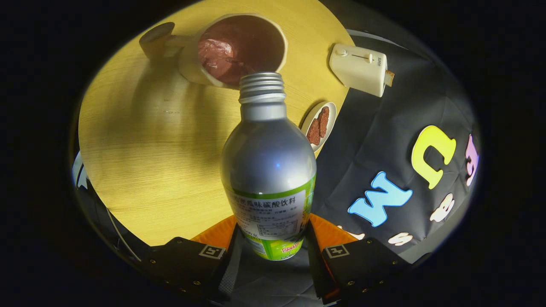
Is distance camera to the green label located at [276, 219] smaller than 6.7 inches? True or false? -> true
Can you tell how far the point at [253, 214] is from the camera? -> roughly 3.2 inches
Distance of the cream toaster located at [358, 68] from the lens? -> roughly 9.5 inches
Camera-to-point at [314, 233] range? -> roughly 3.8 inches
